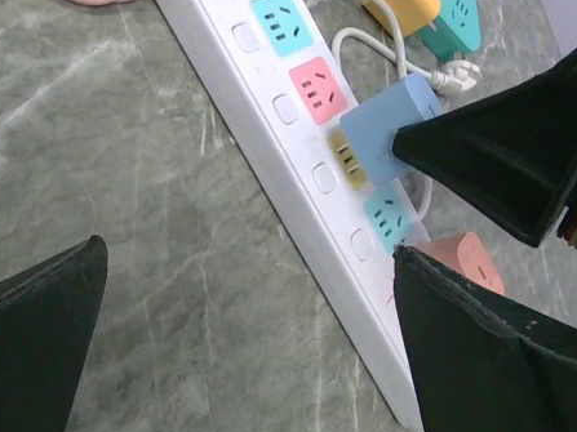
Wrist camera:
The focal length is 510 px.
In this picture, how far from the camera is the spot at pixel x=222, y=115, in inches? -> roughly 10.5 in
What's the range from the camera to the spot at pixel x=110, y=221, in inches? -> roughly 8.6 in
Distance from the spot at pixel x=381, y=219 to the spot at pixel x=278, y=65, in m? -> roughly 0.104 m
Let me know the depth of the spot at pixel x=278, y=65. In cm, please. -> roughly 26.5 cm
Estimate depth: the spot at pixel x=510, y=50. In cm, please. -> roughly 56.4 cm
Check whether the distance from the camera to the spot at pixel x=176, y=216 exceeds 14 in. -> no
